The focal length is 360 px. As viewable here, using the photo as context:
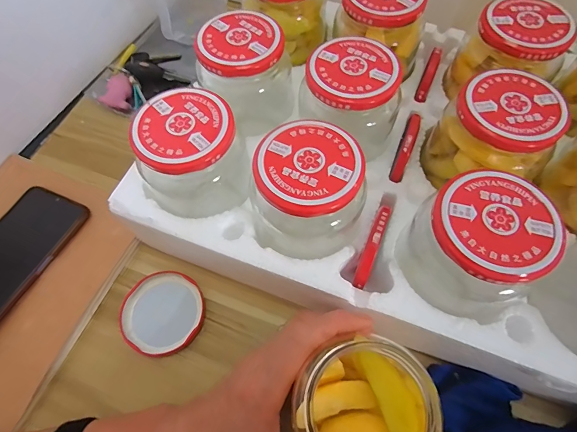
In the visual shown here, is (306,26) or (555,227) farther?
(306,26)

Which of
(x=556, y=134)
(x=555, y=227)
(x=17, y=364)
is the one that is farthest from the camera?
(x=17, y=364)

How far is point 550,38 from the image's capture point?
276mm

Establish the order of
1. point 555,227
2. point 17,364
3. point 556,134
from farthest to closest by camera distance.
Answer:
point 17,364 → point 556,134 → point 555,227

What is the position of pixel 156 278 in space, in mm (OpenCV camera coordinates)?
(-121, 57, 329)

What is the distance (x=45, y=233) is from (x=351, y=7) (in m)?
0.346

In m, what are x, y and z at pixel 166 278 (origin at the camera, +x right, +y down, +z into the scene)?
(-0.112, 0.057, 0.330)

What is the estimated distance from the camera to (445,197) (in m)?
0.214

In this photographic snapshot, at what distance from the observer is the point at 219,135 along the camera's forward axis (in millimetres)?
241

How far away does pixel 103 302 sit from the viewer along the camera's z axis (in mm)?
329

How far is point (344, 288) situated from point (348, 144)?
3.89 inches

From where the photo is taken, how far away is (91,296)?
0.320 m

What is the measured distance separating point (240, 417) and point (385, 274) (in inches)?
5.24

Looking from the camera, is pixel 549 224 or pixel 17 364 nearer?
pixel 549 224

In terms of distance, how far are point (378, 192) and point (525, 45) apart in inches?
6.17

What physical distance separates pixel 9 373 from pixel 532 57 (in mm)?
489

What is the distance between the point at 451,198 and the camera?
0.214m

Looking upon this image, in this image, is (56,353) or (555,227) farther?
(56,353)

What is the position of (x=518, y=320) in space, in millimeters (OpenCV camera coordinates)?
(153, 69, 238)

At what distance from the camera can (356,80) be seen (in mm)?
262

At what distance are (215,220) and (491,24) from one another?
0.268 m

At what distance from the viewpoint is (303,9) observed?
340mm

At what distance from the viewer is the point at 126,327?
1.018ft
